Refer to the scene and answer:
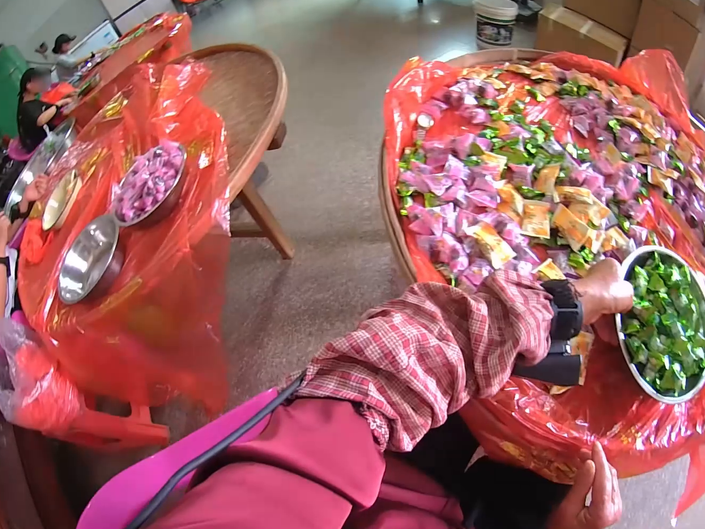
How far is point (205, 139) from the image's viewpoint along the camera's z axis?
68.6cm

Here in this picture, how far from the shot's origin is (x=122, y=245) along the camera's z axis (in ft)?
1.914

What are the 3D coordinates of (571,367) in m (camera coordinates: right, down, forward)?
(0.205, 0.094, 0.245)

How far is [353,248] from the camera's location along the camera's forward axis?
117.3cm

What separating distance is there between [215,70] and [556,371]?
117.8 cm

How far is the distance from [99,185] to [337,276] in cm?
84.2

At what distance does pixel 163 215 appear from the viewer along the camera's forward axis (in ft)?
1.937

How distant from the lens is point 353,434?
6.50 inches

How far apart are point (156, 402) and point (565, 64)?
159.5 cm

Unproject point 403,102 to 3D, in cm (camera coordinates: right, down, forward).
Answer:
(8.3, -26.6, 48.6)

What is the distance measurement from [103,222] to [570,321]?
0.844 m

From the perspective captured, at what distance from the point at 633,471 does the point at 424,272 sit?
0.398 m

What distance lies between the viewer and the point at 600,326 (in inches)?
12.22

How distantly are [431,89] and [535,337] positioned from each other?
48.9 cm

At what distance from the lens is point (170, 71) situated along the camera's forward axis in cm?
78.1

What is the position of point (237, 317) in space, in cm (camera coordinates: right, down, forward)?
(-41.5, 18.8, 112.4)

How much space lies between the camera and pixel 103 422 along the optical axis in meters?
0.667

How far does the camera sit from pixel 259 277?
3.908 feet
